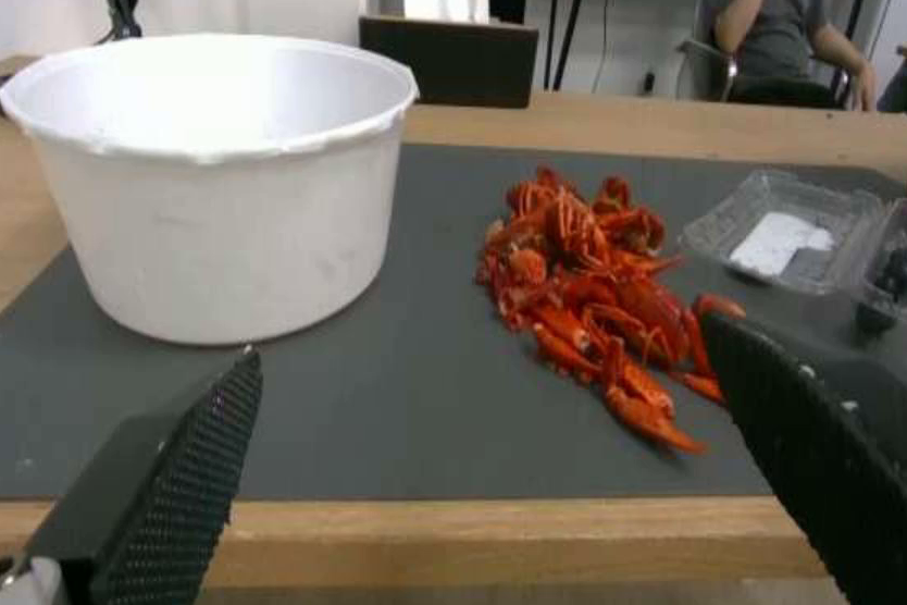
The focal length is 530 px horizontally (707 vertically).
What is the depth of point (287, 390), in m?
0.264
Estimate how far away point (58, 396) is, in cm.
24.9
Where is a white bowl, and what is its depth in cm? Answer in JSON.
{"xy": [221, 167], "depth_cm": 23.3}
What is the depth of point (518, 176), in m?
0.508
